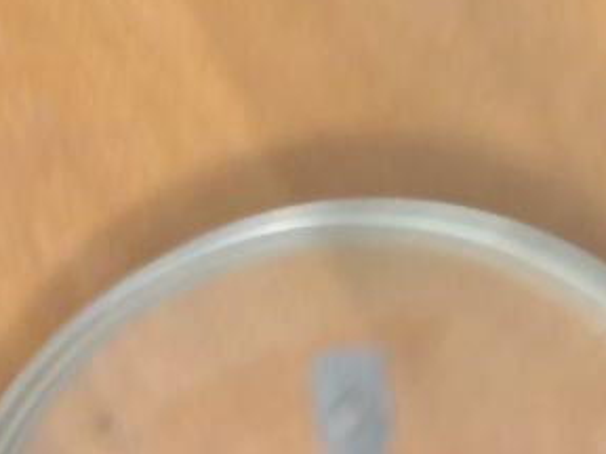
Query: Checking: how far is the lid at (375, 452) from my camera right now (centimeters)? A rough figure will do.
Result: 25cm.
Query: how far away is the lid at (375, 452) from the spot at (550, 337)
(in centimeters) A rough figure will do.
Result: 4cm.
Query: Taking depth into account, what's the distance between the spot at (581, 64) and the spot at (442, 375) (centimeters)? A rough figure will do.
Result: 7cm.
